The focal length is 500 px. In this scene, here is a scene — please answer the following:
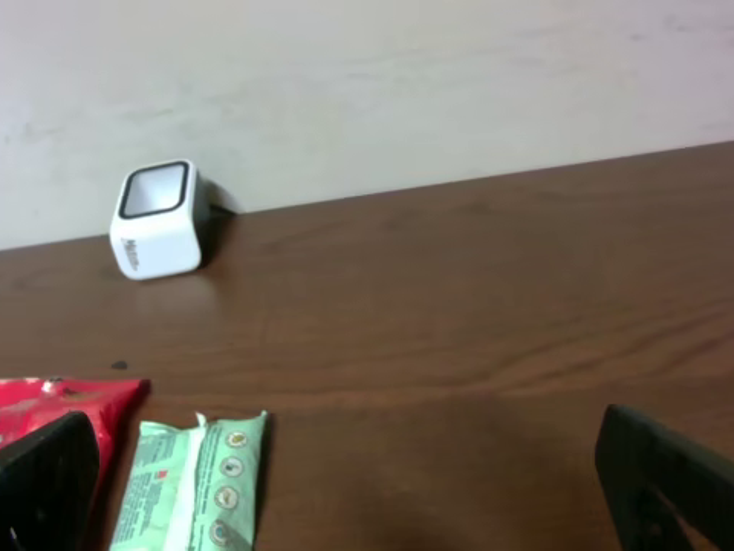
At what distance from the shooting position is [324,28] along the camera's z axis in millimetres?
513

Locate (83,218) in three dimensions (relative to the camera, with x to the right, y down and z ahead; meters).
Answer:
(-0.372, -0.075, 0.627)

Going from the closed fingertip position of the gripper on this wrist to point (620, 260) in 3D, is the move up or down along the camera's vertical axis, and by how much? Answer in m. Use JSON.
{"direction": "up", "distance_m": 0.046}

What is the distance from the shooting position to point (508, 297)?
39.7cm

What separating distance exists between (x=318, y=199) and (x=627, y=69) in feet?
1.21

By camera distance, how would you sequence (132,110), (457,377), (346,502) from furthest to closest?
(132,110)
(457,377)
(346,502)

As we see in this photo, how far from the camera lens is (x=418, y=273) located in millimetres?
447

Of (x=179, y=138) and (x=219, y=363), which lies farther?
(x=179, y=138)

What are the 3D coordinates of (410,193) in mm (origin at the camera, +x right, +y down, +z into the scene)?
(51, -97, 592)

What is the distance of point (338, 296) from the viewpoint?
43.5cm

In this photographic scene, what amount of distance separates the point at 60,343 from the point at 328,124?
0.36m

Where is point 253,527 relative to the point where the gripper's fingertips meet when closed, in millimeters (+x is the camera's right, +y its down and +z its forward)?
(-55, 99, 164)

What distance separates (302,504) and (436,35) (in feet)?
1.51

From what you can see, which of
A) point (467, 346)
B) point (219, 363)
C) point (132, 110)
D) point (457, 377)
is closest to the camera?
point (457, 377)

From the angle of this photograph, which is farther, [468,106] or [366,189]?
[366,189]

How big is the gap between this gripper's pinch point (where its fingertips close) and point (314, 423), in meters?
0.23

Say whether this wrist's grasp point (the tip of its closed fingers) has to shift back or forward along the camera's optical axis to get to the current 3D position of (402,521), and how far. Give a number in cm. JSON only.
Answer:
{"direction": "forward", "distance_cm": 15.8}

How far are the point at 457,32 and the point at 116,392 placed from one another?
464 mm

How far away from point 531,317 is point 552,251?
0.10m

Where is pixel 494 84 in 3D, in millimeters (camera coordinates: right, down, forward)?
(138, -207, 544)

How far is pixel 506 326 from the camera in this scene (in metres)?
0.37

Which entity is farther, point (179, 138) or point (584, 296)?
point (179, 138)

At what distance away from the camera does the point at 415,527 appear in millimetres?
249

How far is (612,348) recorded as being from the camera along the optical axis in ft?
1.10

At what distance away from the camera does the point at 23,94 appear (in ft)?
1.78

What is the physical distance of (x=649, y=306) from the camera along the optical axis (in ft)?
1.19

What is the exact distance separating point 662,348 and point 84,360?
43.8cm
